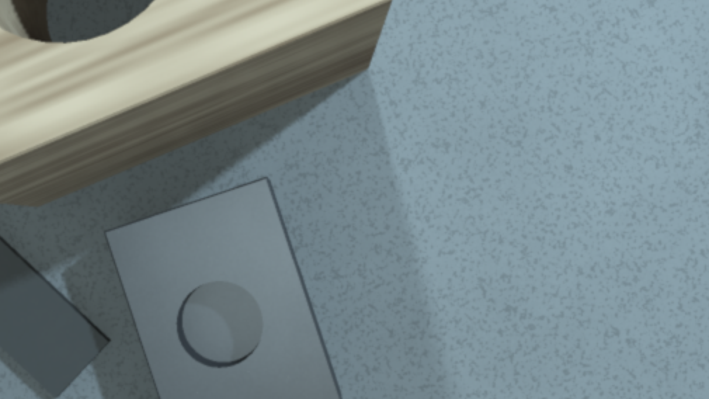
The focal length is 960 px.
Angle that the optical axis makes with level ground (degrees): 87
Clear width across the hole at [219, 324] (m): 0.022
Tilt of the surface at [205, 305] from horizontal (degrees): 0
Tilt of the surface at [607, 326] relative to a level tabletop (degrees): 0
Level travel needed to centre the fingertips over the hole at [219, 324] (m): 0.033
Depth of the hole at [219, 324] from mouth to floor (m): 0.011
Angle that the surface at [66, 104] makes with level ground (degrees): 0
